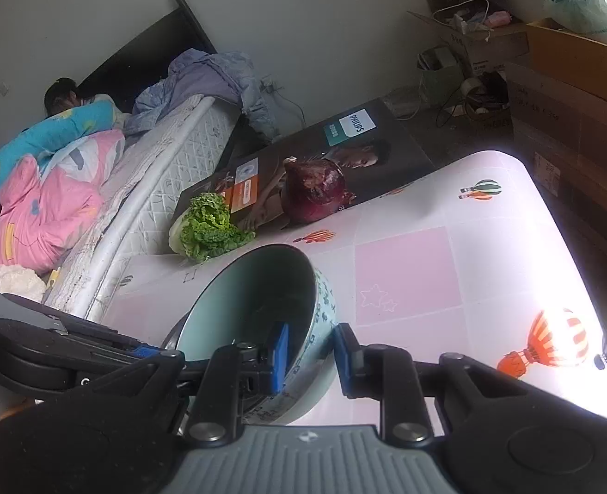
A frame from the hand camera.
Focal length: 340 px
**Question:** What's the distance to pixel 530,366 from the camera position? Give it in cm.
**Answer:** 21.2

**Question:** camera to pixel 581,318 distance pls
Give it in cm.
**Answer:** 22.7

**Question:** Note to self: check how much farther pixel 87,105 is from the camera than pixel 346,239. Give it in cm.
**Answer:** 66.3

